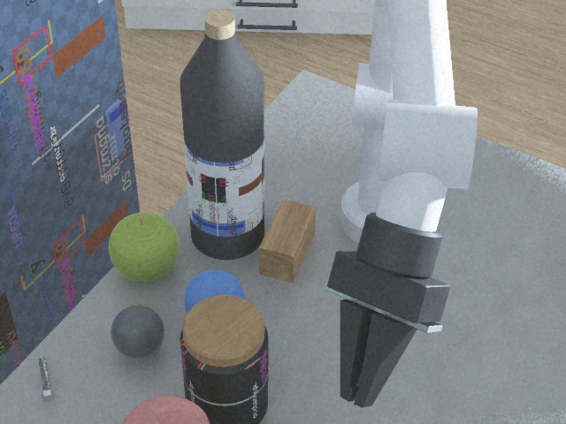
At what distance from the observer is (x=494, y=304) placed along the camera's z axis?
3.999ft

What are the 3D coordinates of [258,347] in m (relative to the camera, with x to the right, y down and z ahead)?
(-0.023, 0.128, 1.017)

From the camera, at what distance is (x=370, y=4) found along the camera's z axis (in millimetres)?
2832

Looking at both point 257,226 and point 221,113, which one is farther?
point 257,226

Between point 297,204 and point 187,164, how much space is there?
0.487 feet

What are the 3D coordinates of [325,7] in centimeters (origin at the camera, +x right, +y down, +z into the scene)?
(11.1, -54.0, 284.3)

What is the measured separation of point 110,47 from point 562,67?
153.8cm

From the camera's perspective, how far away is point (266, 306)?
1.212 meters

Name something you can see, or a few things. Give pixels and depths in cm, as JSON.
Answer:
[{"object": "bolt", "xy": [45, 382], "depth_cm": 112.6}, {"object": "ball", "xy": [137, 331], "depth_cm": 112.2}]

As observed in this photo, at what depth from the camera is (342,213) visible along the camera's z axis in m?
1.280

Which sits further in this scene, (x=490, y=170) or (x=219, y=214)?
(x=490, y=170)

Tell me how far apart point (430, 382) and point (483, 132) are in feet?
5.248

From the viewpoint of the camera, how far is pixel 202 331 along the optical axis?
3.342 ft

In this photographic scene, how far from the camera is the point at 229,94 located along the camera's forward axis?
1.093 m

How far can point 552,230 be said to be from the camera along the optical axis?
4.266 ft

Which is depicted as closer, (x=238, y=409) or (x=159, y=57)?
(x=238, y=409)

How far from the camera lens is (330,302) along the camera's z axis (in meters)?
1.218

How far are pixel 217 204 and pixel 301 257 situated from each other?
0.121 m
